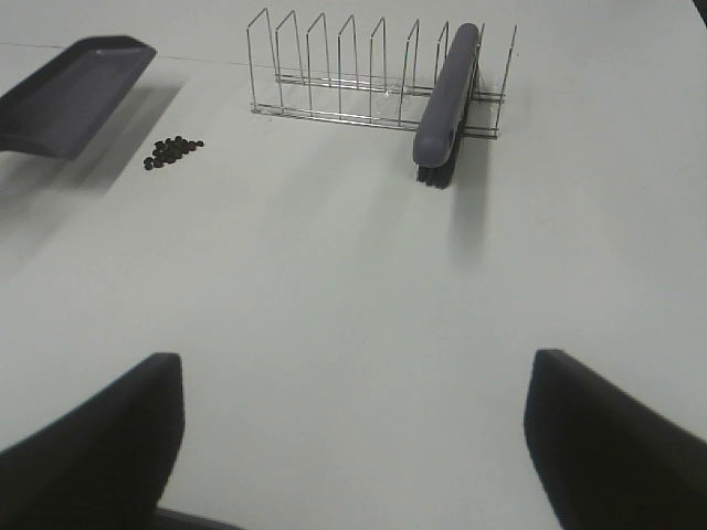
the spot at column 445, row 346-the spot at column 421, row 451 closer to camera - the spot at column 421, row 451
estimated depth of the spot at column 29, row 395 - 40.3 cm
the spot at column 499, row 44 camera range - 79.2 cm
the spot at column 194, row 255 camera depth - 50.2 cm
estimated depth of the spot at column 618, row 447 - 8.6 cm
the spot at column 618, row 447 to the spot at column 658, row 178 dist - 57.4 cm
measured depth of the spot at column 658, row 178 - 57.9 cm
